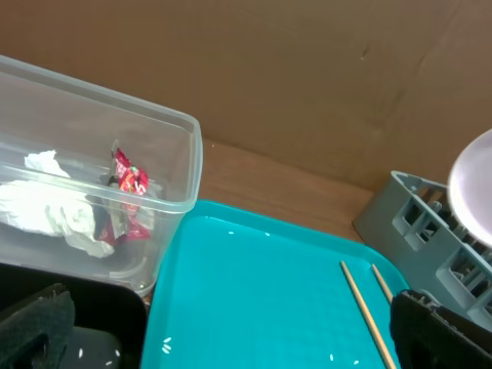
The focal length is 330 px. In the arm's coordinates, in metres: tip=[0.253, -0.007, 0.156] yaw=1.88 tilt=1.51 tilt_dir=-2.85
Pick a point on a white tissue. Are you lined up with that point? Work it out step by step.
White tissue: at (44, 209)
Going straight down, the gripper lands: below the image
Offset right in the image ≈ -0.121 m
Offset up in the image ≈ 0.164 m
Image right, in the arm's axes = (cos(yaw), sin(yaw)) = (cos(1.88), sin(1.88)) = (-0.304, 0.953)
Image up, in the arm's axes = (-sin(yaw), cos(yaw)) = (-0.953, -0.304)
Move = offset right × image right + offset up × image up = -0.121 × (-0.304, 0.953) + 0.164 × (-0.953, -0.304) = (-0.120, -0.165) m
Target = tip + move = (0.253, -0.007) + (-0.120, -0.165) = (0.133, -0.172) m
Length of the move = √((-0.120)² + (-0.165)²) = 0.204 m
Lined up (within 0.02 m)? 0.204 ≥ 0.02, so no
